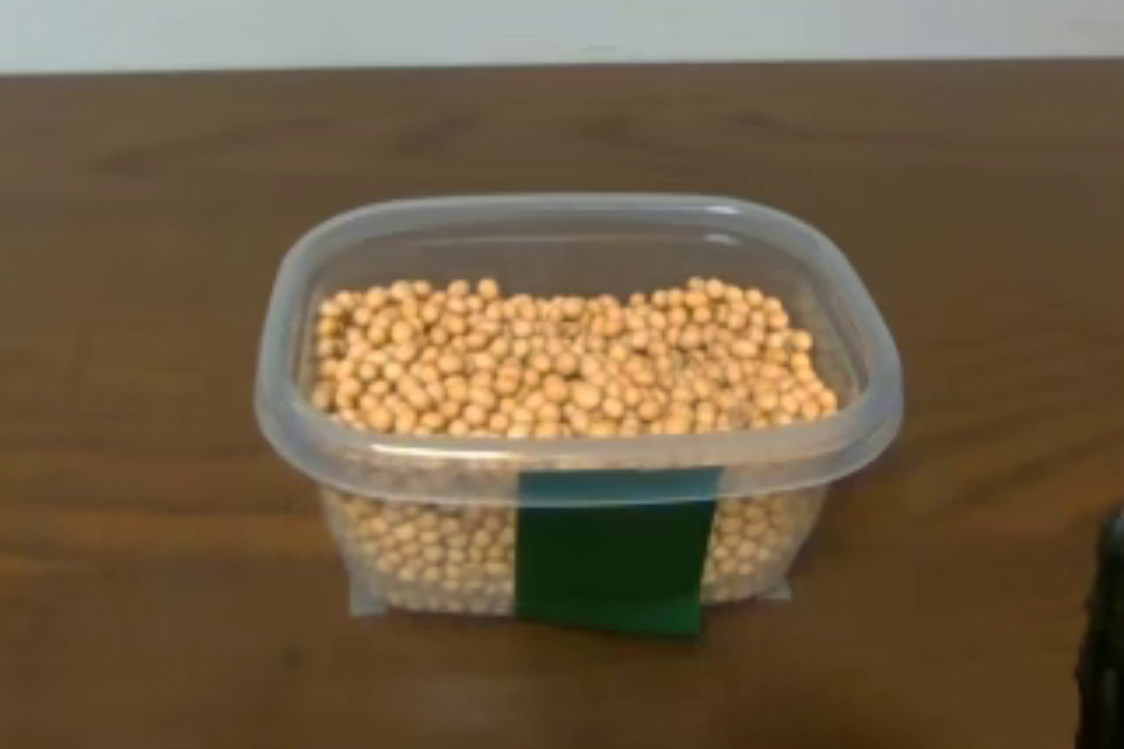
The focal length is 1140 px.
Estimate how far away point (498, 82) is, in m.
0.601
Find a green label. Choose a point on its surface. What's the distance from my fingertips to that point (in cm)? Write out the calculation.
Where the fingertips would meet: at (490, 662), depth ~ 9.5 cm
Green label: at (611, 561), depth ~ 27.1 cm
Forward = object depth - fingertip depth = 27.1 - 9.5 = 17.6 cm
Right of the fingertips ~ 2.8 cm
Down from the fingertips ~ 4.1 cm
Straight-line distance = sqrt(forward**2 + right**2 + down**2) = sqrt(17.6**2 + 2.8**2 + 4.1**2) = 18.3 cm
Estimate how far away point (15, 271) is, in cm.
44.4
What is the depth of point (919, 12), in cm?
62.2
